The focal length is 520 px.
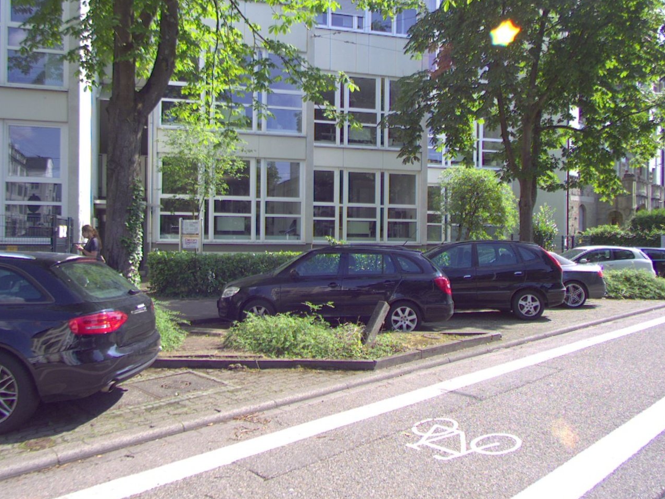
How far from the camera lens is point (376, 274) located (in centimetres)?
886

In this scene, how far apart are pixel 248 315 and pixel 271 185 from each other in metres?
14.0

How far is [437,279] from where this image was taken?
9.07 m

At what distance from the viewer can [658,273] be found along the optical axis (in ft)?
60.9

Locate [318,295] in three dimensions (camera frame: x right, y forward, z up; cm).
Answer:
(-25, 878, -74)

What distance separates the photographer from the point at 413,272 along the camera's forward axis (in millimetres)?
8803

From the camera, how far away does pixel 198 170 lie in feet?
56.1

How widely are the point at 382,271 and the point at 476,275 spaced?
293 centimetres

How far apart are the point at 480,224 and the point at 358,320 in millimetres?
17153

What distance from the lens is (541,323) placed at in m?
10.2

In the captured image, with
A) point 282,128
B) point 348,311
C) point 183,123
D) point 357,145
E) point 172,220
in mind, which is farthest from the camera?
point 357,145

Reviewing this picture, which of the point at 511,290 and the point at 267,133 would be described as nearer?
the point at 511,290

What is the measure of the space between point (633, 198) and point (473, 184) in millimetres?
16492

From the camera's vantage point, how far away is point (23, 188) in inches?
470

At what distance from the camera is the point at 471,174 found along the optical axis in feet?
76.0

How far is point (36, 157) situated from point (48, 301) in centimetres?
1433

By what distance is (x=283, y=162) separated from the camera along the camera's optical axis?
64.7ft

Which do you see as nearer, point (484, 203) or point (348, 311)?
point (348, 311)

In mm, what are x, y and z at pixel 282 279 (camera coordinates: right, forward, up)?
(-869, 8820, -495)

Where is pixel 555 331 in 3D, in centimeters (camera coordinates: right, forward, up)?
(379, 944, -135)

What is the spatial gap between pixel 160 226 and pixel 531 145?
39.2ft

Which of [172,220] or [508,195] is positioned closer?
[172,220]

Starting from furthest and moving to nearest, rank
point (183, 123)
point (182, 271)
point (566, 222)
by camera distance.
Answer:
point (566, 222)
point (183, 123)
point (182, 271)
